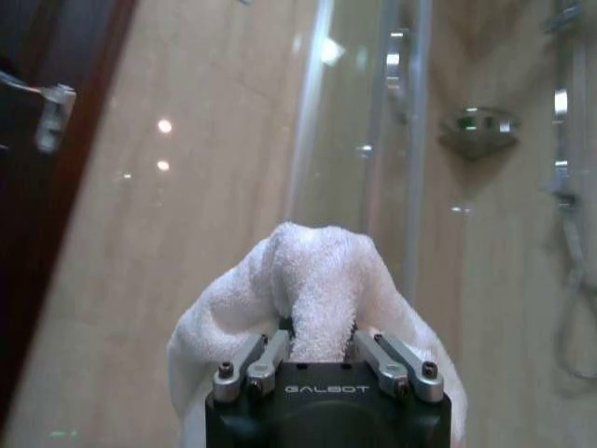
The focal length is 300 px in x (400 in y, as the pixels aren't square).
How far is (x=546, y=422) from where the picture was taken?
2.854ft

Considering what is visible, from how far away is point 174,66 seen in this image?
0.79 meters

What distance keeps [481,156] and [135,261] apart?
1.33 meters

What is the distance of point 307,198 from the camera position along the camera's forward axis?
2.826ft

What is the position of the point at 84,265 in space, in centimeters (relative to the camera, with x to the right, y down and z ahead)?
(-47.2, 6.1, 65.1)

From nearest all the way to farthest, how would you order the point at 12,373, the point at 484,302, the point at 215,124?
the point at 12,373 → the point at 215,124 → the point at 484,302

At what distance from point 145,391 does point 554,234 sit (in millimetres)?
1238

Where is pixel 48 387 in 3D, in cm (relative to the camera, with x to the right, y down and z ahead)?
(-50.8, 24.0, 60.0)

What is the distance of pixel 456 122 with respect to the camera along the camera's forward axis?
50.83 inches

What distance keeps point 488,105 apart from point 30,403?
1687 mm

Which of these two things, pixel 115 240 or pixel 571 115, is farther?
pixel 571 115

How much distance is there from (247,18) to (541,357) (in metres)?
1.19

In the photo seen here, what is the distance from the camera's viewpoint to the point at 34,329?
0.60 meters

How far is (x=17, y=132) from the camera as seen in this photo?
0.74 metres

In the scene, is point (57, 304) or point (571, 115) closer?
point (57, 304)

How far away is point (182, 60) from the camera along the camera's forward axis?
793mm

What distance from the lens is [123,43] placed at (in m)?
0.76

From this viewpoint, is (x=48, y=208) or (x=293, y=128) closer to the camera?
(x=48, y=208)

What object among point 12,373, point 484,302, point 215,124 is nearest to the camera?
point 12,373

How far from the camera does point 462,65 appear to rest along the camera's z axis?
1420 mm

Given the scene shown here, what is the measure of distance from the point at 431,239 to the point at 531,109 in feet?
1.79

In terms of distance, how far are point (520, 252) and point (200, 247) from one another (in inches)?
41.94

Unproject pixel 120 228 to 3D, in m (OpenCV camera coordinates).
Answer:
(-0.412, 0.000, 0.685)
